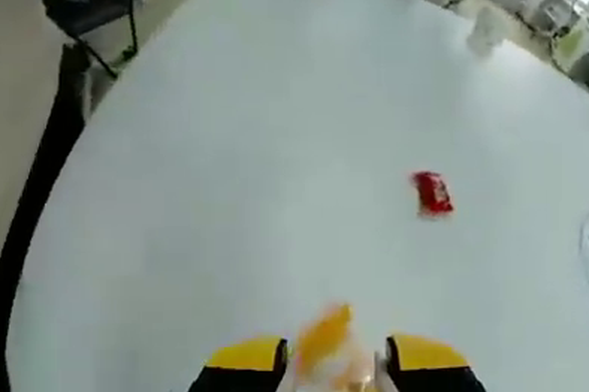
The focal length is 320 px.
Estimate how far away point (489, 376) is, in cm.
20.4
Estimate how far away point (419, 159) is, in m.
0.299
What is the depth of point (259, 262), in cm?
20.7
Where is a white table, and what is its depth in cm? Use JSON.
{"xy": [302, 118], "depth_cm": 28.3}
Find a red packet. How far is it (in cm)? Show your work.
Location: (432, 193)
Endpoints: (427, 170), (438, 216)
Apparent size = √((438 - 427)² + (216 - 170)²) = 47 px
Physical size ≈ 4.2 cm
Depth = focal length · physical size / apparent size = 320 · 4.2 / 47 = 28.6 cm
